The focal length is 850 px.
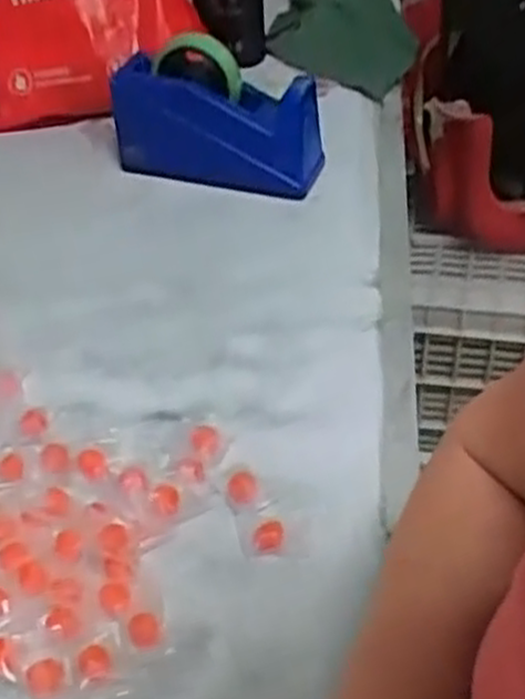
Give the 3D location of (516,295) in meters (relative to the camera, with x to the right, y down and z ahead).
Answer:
(0.284, -0.057, 0.973)

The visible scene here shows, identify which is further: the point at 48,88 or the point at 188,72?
the point at 48,88

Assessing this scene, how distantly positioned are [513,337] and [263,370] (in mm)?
405

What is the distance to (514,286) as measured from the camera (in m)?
0.984

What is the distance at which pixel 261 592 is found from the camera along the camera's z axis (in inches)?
21.21

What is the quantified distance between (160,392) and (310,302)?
156 millimetres

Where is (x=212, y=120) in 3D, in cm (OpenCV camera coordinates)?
(-4.9, -21.4, 85.1)

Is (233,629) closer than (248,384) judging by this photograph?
Yes

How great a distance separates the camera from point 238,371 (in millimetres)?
682

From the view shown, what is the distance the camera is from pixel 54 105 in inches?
38.11

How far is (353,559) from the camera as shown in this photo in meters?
0.555

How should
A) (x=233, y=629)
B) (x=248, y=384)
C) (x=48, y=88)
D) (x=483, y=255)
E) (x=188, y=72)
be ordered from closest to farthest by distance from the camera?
(x=233, y=629), (x=248, y=384), (x=188, y=72), (x=48, y=88), (x=483, y=255)

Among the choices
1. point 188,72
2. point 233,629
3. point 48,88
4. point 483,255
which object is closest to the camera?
point 233,629

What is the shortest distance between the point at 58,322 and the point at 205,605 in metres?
0.303

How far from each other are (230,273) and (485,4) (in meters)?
0.618

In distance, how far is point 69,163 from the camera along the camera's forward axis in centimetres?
99.0

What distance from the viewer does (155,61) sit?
2.761ft

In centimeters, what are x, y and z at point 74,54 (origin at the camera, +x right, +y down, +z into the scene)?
(-21.4, -32.9, 102.3)

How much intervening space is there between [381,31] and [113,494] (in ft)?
2.641

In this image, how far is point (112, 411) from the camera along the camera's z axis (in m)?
0.666

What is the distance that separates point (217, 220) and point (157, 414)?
0.232m

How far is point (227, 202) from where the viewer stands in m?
0.860
